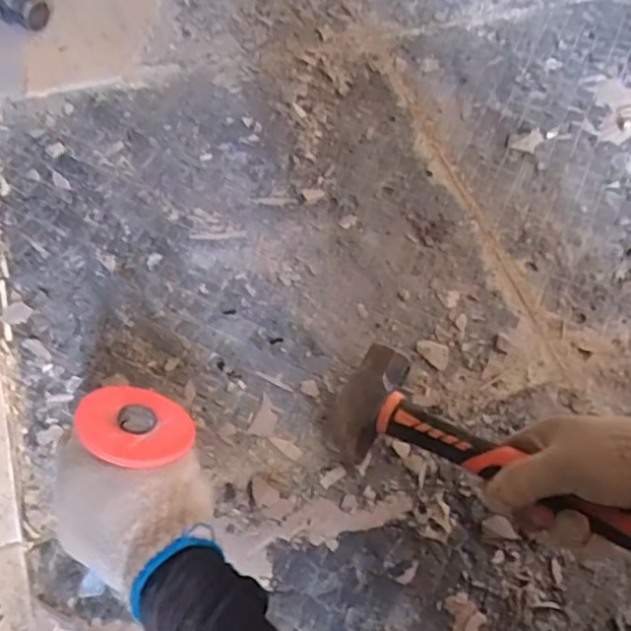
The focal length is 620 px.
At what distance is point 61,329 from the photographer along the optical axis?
58.7 centimetres

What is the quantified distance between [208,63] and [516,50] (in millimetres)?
410

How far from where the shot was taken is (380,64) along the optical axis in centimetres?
79.5

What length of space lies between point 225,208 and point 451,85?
0.333 meters

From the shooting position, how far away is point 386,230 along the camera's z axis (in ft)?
2.186

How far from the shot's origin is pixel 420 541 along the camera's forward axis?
1.702 feet

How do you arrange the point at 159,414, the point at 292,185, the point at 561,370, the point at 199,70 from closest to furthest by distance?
the point at 159,414, the point at 561,370, the point at 292,185, the point at 199,70

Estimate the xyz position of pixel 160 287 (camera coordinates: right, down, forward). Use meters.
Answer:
(-0.157, -0.029, 0.613)

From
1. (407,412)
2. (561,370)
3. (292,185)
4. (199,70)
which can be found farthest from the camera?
(199,70)

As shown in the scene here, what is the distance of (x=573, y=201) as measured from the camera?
70.5 centimetres

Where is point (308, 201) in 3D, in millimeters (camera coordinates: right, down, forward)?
(-9, -126, 682)

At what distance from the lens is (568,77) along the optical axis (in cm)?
82.3

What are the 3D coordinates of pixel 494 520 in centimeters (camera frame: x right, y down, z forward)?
(15.1, 17.5, 53.0)

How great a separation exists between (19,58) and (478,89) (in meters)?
0.565

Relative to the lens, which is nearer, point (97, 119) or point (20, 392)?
point (20, 392)

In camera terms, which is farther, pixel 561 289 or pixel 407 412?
pixel 561 289

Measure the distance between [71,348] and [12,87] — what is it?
35.8 cm

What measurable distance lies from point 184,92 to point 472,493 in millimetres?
562

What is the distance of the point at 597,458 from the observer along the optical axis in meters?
0.420

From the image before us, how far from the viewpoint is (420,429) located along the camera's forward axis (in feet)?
1.651

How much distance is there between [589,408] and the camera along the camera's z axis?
59.2 centimetres

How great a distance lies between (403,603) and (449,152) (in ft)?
1.601
